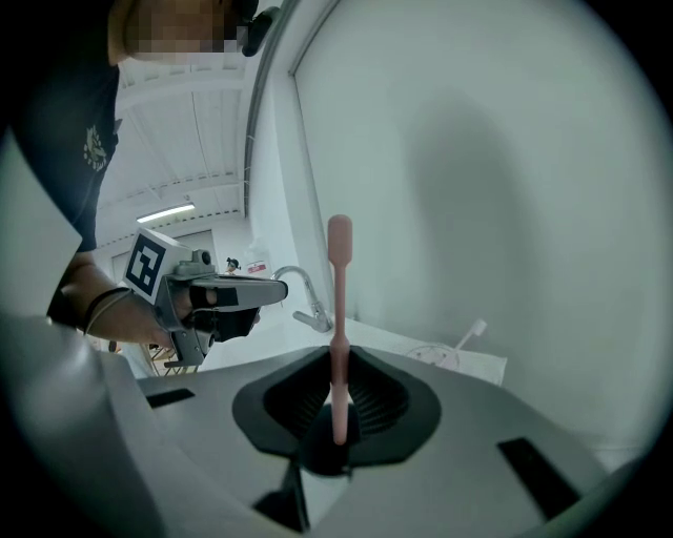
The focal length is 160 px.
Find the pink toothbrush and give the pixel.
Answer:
[340, 316]

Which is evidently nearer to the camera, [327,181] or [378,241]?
[378,241]

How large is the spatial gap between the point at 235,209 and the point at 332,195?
4.24 meters

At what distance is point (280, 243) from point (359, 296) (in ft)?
2.19

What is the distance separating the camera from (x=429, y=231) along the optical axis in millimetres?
363

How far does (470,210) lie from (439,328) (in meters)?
0.32

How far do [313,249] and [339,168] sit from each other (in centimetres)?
40.5

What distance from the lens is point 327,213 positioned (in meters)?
0.75

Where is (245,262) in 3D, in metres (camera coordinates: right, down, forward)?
(-0.992, -0.054, 1.559)

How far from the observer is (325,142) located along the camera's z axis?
2.095ft

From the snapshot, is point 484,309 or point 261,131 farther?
point 261,131

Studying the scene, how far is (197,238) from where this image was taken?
338.7 centimetres

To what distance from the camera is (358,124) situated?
1.498 ft

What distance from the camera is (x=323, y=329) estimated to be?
52.6 cm

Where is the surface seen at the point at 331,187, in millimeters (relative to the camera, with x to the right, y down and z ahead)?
(-30, -363, 678)

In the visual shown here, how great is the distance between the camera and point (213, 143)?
1.45 m

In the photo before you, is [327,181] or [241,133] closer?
[327,181]

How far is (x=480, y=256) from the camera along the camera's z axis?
0.895 feet
